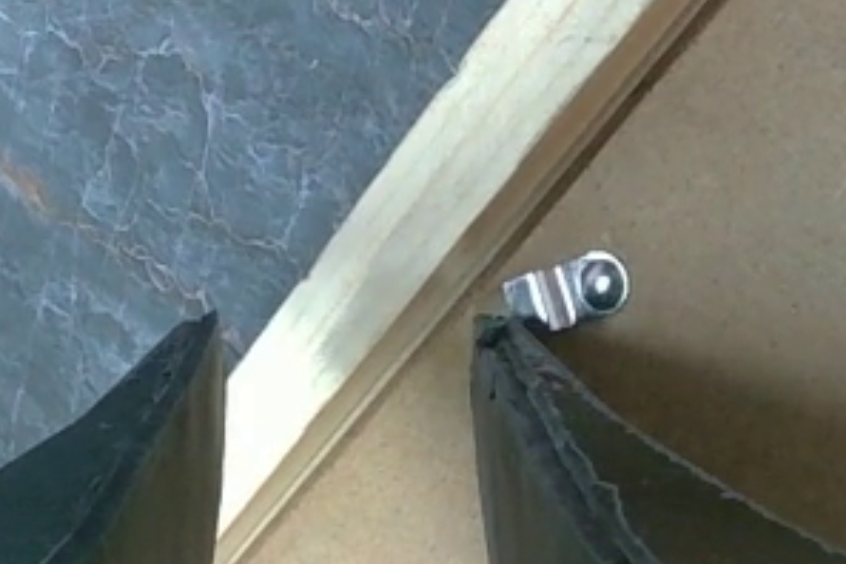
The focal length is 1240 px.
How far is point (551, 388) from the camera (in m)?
0.116
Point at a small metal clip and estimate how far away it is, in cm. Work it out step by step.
Location: (565, 294)
Edges: (514, 312), (625, 275)
Size in pixels = √((625 - 514)² + (312 - 275)²) = 117 px
Real size ≈ 1.5 cm
Depth = focal length × real size / size in pixels = 1240 × 1.5 / 117 = 15.9 cm
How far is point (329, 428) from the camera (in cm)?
17.0
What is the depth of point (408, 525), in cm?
16.7
